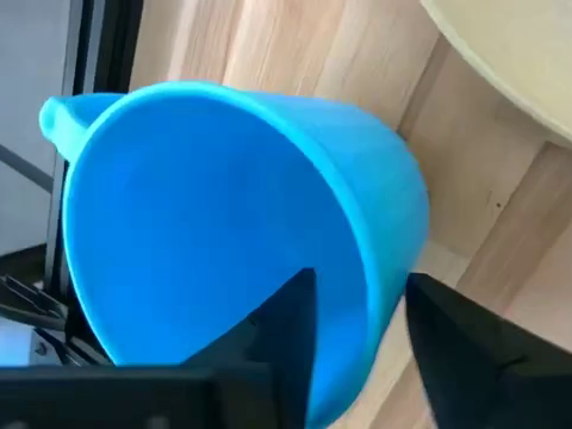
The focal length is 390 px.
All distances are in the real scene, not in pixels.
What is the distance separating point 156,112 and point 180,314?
0.064 metres

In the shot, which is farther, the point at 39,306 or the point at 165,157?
the point at 39,306

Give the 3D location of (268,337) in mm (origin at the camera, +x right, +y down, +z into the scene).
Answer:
(-3, 21, 67)

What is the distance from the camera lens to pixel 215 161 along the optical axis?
13.4 cm

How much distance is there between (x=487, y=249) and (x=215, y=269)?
108mm

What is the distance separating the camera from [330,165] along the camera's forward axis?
77 mm

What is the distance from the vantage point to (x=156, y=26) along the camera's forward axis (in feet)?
0.650

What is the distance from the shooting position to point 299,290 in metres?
0.090

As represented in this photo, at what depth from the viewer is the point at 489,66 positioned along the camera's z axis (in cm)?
10.8

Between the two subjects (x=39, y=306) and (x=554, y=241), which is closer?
(x=554, y=241)

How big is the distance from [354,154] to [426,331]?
0.144ft

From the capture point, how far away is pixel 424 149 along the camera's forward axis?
5.98 inches

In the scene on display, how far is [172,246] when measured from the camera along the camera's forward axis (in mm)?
132

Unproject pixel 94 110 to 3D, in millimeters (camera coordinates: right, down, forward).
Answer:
(-51, -28, 109)

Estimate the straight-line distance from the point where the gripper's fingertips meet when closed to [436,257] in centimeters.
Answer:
6.9

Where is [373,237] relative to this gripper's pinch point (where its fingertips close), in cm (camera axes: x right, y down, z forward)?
(-0.3, -1.6, -2.8)

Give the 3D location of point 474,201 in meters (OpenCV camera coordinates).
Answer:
(0.076, -0.005, 0.148)

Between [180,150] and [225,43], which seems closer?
[180,150]

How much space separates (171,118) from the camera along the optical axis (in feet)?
0.341

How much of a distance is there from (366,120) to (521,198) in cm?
6.8

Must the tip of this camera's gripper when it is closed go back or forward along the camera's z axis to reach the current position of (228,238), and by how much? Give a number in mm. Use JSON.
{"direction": "forward", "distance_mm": 41}

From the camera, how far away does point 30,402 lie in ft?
0.125

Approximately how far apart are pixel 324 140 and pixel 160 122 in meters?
0.047

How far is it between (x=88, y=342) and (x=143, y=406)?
0.808ft

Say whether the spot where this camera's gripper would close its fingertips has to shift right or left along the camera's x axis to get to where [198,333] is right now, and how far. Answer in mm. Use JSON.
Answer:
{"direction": "left", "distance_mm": 50}

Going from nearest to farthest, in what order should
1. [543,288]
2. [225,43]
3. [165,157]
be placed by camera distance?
[165,157] → [543,288] → [225,43]

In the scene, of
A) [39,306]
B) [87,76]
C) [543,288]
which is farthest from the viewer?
[39,306]
